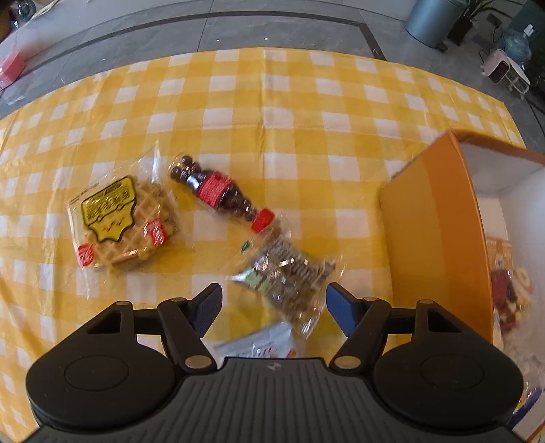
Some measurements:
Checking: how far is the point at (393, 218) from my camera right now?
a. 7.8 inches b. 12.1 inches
a. 7.8 inches
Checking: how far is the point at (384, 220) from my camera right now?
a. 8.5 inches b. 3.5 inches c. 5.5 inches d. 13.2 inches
a. 8.5 inches
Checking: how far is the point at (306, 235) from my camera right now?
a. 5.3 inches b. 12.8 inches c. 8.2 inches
c. 8.2 inches
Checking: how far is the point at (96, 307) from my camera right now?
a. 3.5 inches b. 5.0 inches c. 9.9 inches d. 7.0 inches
d. 7.0 inches
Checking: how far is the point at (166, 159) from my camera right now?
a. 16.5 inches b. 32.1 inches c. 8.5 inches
c. 8.5 inches
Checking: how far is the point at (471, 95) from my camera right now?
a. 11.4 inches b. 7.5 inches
a. 11.4 inches
